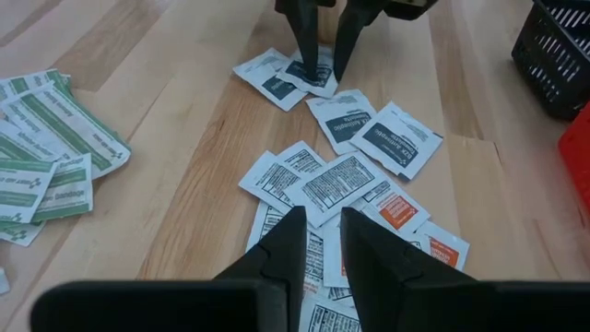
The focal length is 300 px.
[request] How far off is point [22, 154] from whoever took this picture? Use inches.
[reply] 6.9 inches
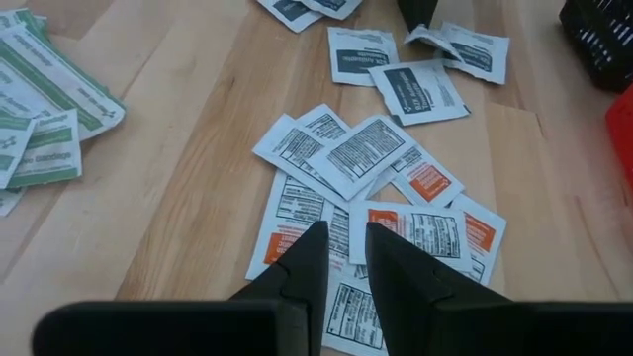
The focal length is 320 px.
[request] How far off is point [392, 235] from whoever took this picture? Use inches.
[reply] 3.7 inches
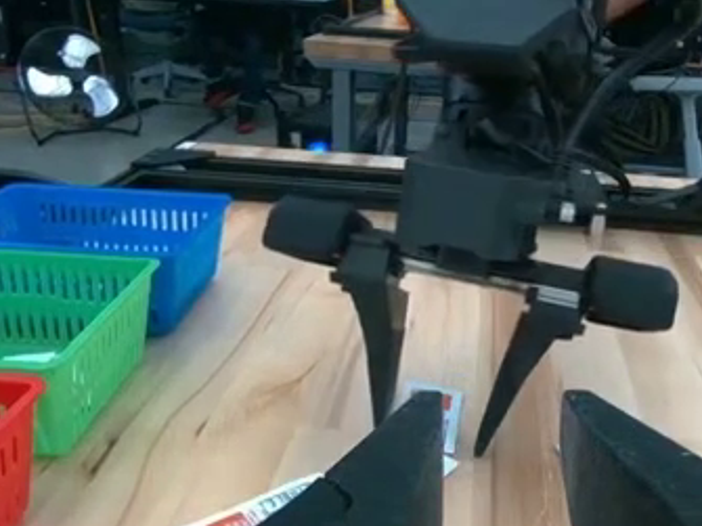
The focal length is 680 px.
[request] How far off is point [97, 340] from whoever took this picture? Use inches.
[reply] 12.5 inches
